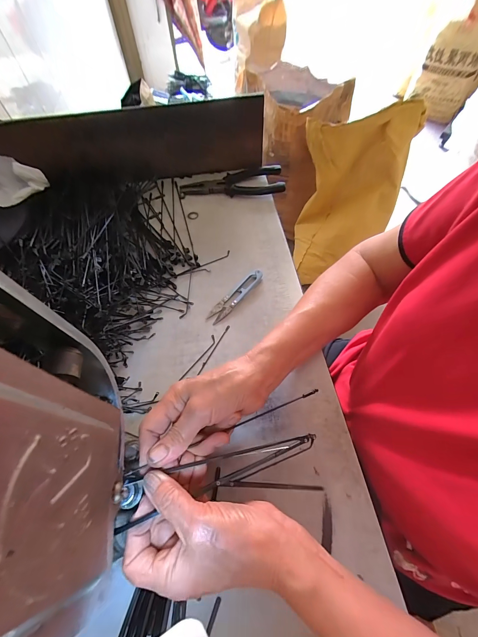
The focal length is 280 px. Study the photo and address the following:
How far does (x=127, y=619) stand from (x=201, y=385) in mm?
203

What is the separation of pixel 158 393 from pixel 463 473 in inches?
11.11

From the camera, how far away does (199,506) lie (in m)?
0.20

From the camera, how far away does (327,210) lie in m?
1.13

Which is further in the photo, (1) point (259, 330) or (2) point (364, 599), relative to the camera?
(1) point (259, 330)

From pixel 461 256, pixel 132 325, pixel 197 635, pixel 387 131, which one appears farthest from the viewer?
pixel 387 131

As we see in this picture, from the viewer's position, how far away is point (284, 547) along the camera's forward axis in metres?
0.19

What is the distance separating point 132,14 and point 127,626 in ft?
8.69

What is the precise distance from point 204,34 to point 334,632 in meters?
2.58

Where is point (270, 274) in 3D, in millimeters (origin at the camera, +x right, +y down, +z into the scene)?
(46, -64, 406)

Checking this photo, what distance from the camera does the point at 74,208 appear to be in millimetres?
414

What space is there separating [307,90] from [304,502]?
137.4 cm

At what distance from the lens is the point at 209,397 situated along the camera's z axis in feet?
0.77

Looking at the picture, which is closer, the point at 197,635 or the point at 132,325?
the point at 197,635

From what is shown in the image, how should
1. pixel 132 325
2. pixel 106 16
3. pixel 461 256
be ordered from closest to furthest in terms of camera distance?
pixel 461 256 < pixel 132 325 < pixel 106 16

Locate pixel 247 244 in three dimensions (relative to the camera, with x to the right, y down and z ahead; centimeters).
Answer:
(1.4, -11.7, 44.0)

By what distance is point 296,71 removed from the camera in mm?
1043

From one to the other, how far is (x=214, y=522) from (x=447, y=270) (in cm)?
25.9

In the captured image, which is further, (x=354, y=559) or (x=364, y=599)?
(x=354, y=559)

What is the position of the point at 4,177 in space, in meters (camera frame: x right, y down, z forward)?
(-0.375, -0.226, 0.445)

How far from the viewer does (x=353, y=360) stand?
1.325 feet

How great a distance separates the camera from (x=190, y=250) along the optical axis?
1.391ft

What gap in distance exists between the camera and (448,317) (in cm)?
20.9
